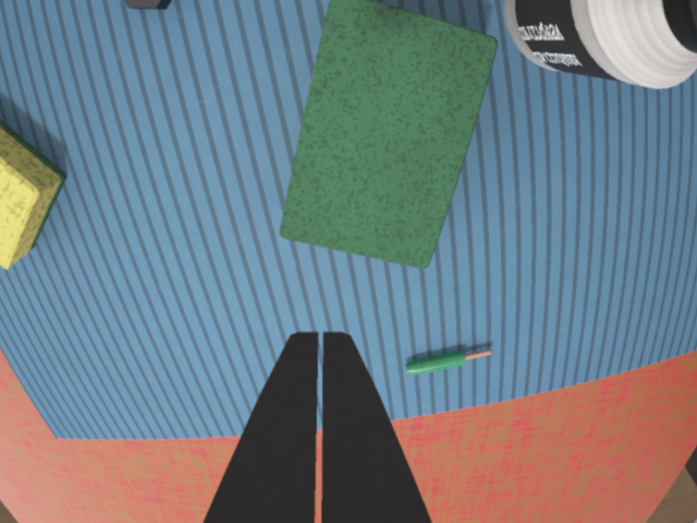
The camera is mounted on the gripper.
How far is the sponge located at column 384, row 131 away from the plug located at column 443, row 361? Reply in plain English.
I get 148 millimeters.
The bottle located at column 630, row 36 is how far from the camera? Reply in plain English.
Roughly 114 millimeters.
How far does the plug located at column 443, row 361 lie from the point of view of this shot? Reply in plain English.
About 268 millimeters from the camera.
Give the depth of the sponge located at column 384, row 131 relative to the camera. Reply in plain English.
That's 184 millimeters.
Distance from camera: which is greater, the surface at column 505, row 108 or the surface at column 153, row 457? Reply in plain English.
Farther: the surface at column 153, row 457
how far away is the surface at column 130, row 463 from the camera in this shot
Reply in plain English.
Estimated at 328 millimeters.
